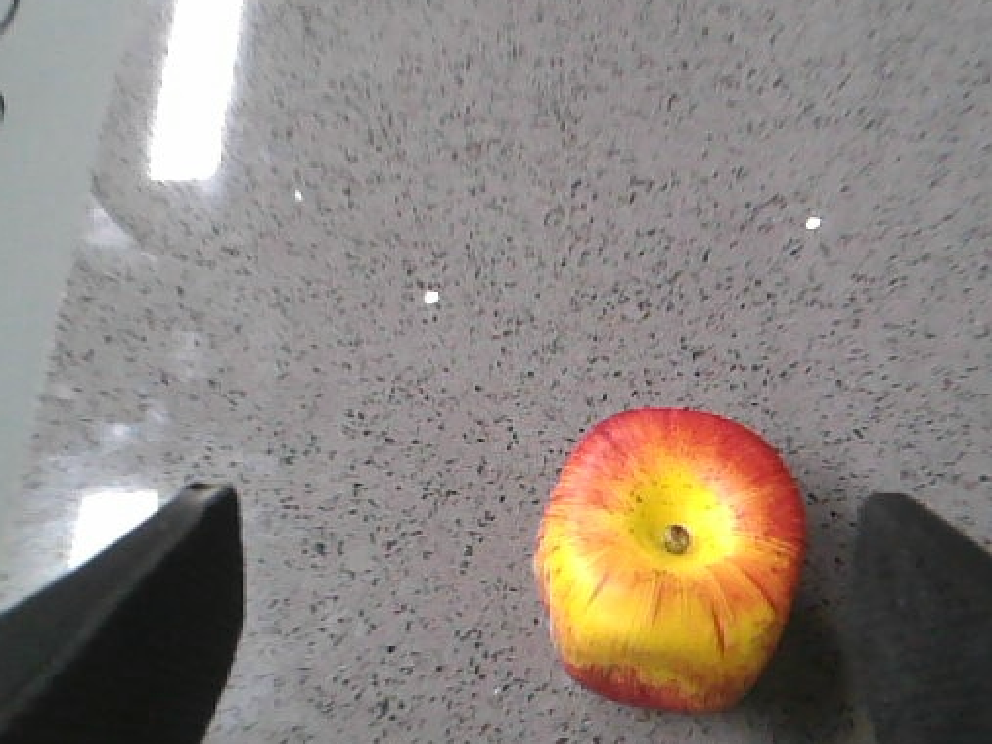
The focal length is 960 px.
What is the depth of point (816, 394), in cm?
30.9
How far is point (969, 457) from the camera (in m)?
0.298
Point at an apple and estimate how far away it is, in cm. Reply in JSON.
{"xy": [670, 533], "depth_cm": 22.6}
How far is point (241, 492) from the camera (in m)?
0.299
